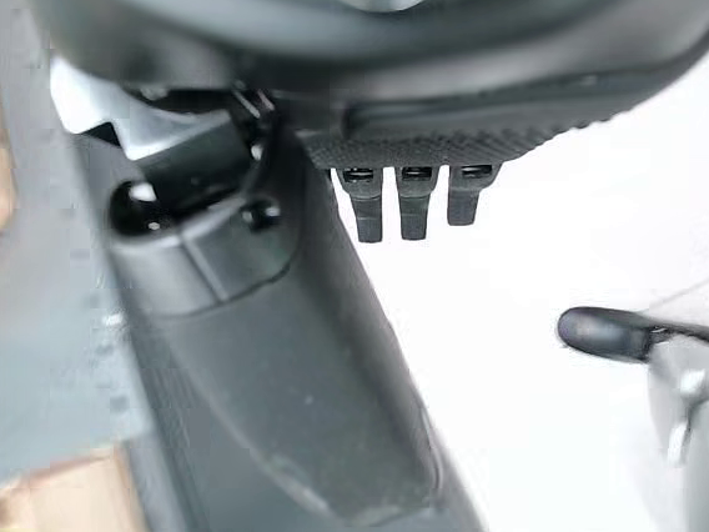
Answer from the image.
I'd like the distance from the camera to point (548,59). Close to 1.9 in.
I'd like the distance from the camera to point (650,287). Close to 18.3 in.
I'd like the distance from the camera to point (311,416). Close to 2.9 in.
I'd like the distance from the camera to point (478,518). Close to 21.2 in.
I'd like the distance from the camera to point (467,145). Close to 2.9 in.
